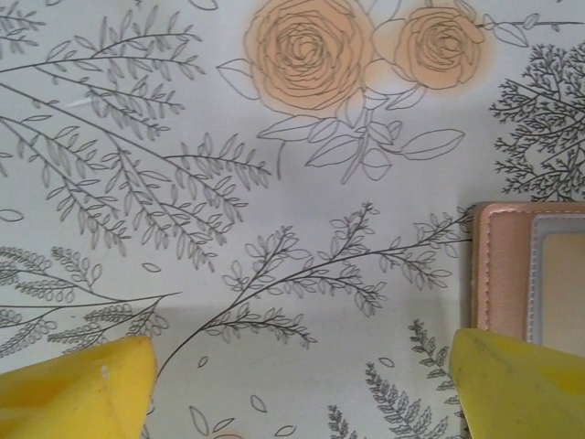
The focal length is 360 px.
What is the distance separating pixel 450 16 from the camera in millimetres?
111

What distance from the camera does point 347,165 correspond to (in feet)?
0.367

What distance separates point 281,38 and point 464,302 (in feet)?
0.333

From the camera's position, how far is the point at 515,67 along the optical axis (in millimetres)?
112

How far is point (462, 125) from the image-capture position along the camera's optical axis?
11.2 cm

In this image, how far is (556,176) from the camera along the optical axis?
0.368ft

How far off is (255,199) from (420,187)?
0.170 ft

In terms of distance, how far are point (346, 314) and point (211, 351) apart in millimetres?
44

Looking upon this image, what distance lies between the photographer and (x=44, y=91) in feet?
0.363

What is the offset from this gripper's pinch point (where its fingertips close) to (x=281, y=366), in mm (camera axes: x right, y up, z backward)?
(-6, -12, -19)

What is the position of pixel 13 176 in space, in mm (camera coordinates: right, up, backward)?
(-89, 14, -111)

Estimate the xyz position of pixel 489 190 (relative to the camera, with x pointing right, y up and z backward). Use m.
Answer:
(0.061, 0.009, -0.112)

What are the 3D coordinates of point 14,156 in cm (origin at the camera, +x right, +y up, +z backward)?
(-8.9, 2.0, -11.1)

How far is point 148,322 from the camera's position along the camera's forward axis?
11.2cm

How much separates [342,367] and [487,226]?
64mm

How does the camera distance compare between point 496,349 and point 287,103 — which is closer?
point 496,349

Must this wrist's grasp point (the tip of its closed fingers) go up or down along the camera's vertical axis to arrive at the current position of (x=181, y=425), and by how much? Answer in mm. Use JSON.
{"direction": "down", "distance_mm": 31}

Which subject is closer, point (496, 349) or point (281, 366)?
point (496, 349)

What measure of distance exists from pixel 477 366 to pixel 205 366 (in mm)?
78

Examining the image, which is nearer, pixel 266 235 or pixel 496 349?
pixel 496 349

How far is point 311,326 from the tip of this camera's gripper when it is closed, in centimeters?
1.9

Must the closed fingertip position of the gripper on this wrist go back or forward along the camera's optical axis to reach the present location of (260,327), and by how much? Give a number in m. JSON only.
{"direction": "forward", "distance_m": 0.019}

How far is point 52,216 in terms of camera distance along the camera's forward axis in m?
0.111

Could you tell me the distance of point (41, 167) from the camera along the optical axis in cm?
11.1

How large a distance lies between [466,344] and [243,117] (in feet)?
0.290
